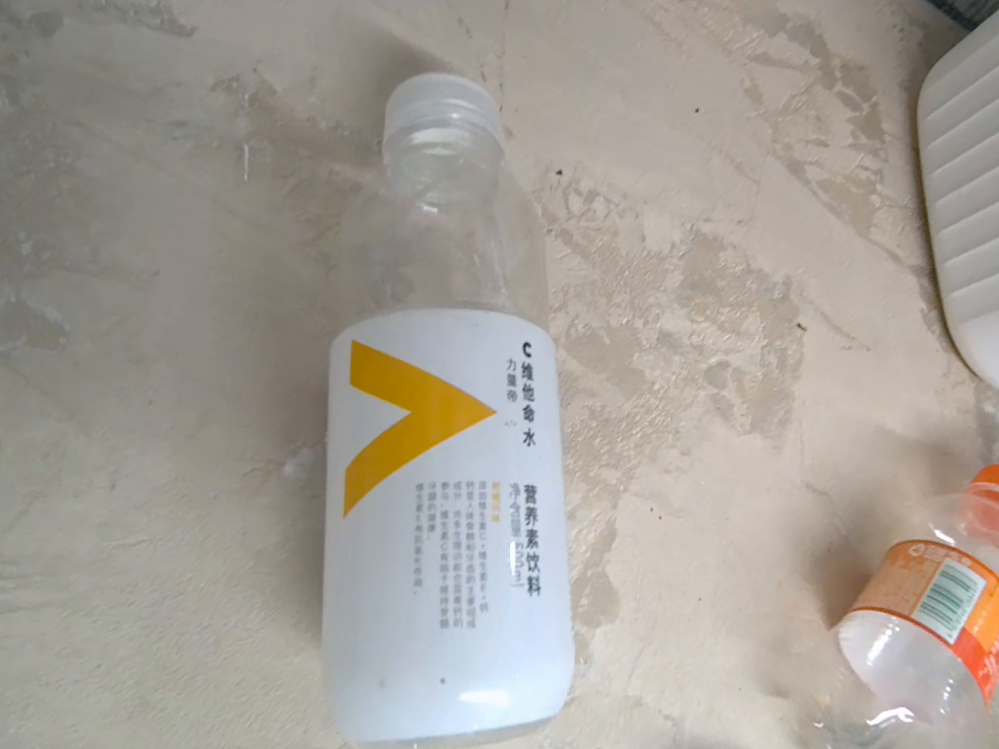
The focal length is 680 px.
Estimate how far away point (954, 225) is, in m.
0.357
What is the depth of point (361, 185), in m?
0.241
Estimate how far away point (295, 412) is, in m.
0.218
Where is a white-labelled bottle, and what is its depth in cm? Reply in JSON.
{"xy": [445, 566], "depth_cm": 16.1}
